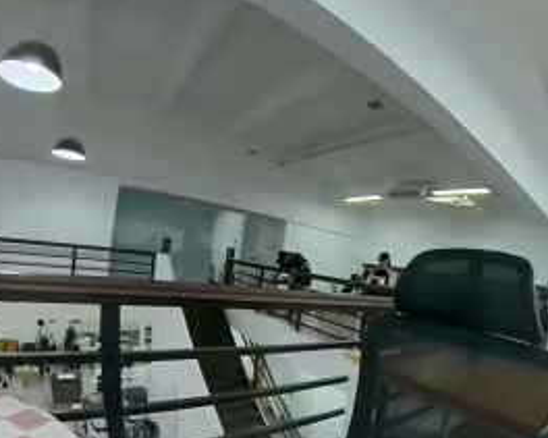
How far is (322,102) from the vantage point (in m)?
4.854

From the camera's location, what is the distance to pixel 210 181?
22.366 ft

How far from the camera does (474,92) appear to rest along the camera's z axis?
1.860 m

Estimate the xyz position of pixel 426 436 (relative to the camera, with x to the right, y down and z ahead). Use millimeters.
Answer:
(291, 462, 501)

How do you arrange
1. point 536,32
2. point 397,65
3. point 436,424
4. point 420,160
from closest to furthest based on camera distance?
point 436,424, point 397,65, point 536,32, point 420,160

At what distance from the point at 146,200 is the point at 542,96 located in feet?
21.556

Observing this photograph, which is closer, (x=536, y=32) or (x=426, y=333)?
(x=426, y=333)

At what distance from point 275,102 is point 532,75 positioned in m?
3.733

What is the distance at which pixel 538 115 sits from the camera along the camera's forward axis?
2463mm

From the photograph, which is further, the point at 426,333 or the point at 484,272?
the point at 426,333

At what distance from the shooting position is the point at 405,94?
1.710 metres

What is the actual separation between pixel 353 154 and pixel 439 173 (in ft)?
5.410

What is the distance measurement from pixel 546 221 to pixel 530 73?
5.678 feet

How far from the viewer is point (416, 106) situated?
1.784 m

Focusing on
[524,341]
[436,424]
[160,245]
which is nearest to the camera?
[524,341]

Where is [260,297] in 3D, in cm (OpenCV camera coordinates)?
(-5.7, 28.2, 116.8)

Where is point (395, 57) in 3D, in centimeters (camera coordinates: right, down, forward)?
(53.4, -84.1, 148.6)

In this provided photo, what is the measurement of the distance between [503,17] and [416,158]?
3369 mm

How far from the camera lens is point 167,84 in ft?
17.710

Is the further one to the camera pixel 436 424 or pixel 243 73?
pixel 243 73

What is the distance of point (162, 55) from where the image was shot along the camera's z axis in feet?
15.110

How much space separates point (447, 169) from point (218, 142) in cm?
447.5

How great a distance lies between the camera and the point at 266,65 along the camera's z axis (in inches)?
172.20
